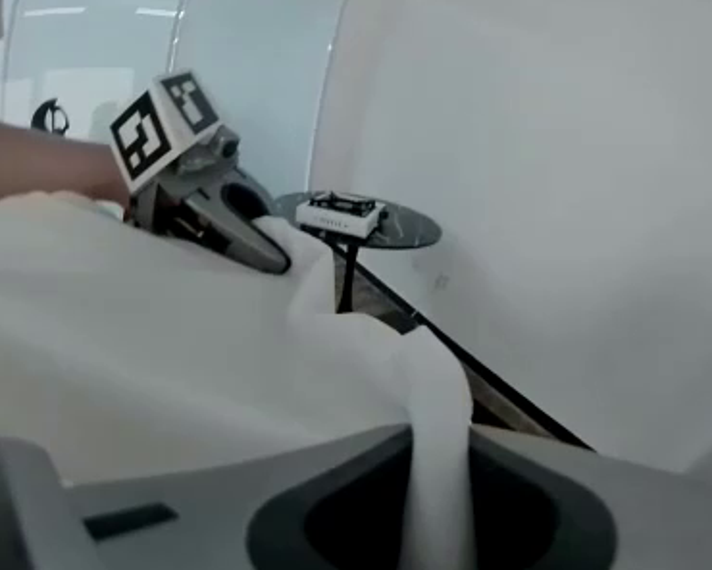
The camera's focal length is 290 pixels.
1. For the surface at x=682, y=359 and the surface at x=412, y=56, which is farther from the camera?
the surface at x=412, y=56
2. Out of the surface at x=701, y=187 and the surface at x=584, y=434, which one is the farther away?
the surface at x=584, y=434
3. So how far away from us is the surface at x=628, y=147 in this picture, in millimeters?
705mm
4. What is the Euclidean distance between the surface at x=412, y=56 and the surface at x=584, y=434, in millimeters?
2405mm
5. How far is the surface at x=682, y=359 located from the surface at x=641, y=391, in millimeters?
222mm
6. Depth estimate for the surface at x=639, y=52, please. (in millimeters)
562mm
